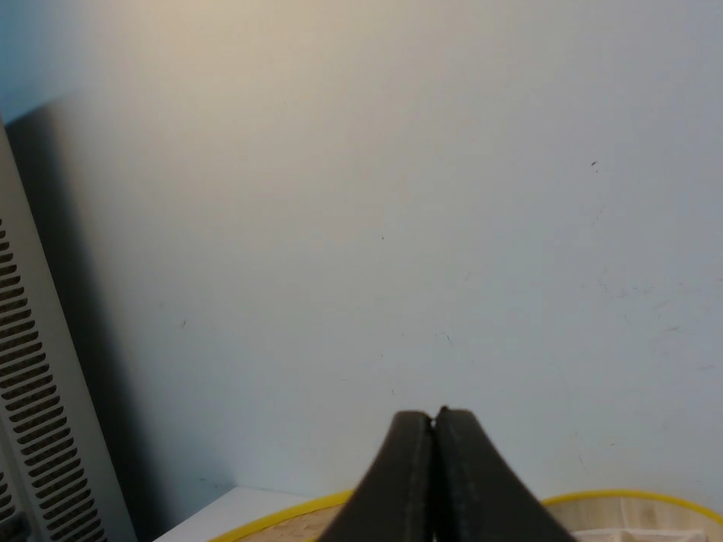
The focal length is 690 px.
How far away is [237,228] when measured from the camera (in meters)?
0.933

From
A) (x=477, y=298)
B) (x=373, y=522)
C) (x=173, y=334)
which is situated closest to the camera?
(x=373, y=522)

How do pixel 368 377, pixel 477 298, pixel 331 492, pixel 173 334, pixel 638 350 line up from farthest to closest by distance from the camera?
pixel 173 334
pixel 331 492
pixel 368 377
pixel 477 298
pixel 638 350

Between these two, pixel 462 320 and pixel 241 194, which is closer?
pixel 462 320

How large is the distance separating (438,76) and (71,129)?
0.663 metres

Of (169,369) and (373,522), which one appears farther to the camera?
(169,369)

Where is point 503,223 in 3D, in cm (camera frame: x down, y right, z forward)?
(-4.8, 14.3, 68.7)

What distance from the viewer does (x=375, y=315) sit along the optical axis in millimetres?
827

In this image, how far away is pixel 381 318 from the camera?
2.698ft

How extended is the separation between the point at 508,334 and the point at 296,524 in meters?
0.391

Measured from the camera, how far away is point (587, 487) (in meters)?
0.711

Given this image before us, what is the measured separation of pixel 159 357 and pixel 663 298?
81.2 centimetres

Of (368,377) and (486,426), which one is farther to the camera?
(368,377)

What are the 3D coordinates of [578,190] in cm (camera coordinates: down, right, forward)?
(-7.5, 20.2, 63.0)

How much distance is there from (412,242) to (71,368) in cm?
68.6

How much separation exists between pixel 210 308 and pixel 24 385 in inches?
12.68

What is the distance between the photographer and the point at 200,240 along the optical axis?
988 millimetres

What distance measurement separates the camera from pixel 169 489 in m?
1.235

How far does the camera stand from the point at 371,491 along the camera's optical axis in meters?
0.087

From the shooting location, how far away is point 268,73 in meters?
0.825

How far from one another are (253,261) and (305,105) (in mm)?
234

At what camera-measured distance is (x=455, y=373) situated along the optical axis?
30.62 inches

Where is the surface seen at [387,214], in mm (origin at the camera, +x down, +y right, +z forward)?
(-63, 29, 775)
